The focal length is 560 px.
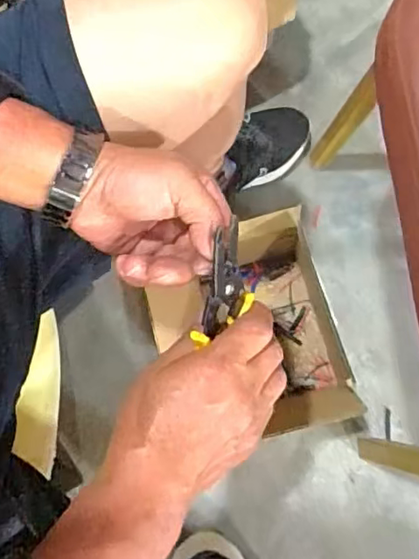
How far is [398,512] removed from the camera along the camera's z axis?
2.386ft

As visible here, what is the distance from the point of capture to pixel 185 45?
354mm

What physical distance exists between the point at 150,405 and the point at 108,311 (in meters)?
0.46

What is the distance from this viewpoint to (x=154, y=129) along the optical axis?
0.39 m

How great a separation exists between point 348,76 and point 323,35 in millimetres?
76

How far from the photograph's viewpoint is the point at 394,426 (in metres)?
0.75

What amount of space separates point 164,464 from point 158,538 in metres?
0.04

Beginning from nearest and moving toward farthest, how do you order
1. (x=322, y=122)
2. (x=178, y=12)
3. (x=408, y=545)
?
(x=178, y=12) < (x=408, y=545) < (x=322, y=122)

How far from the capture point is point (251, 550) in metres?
0.73

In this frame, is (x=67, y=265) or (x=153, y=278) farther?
(x=67, y=265)

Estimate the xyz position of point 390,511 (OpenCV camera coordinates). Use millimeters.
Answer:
(218, 274, 729)

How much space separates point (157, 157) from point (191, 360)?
0.13m

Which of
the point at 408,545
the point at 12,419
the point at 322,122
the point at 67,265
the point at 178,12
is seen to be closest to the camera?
the point at 178,12

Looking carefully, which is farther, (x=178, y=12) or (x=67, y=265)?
(x=67, y=265)

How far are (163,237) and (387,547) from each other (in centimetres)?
54.0

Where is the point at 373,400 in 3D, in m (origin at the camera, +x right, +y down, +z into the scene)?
(0.213, 0.152, 0.766)

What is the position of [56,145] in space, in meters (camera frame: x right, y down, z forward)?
(-0.093, -0.082, 0.335)

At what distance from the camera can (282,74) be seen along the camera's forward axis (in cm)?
84.7

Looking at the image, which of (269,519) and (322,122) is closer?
(269,519)

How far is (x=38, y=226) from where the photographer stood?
450 mm

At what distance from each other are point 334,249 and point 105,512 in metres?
0.56

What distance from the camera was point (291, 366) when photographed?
2.536 ft

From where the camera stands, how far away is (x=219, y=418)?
0.36m
